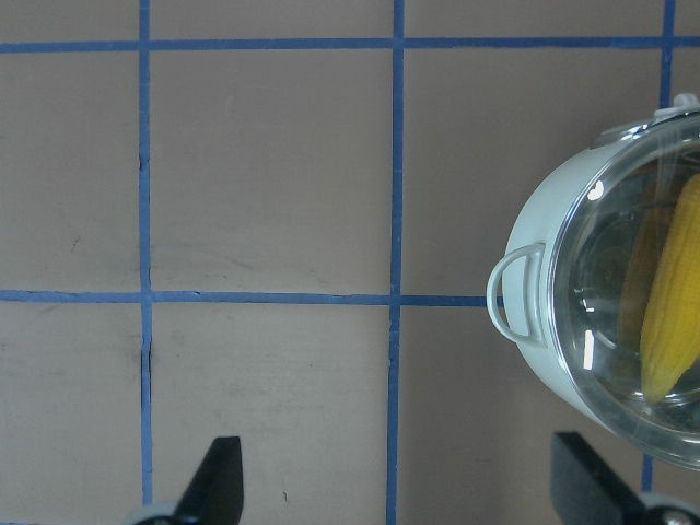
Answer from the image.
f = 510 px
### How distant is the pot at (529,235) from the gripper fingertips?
0.269 m, roughly.

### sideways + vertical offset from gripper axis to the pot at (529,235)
It's 0.123 m to the right and 0.055 m up in the gripper's frame.

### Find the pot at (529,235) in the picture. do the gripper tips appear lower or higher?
The gripper tips are lower in the picture.

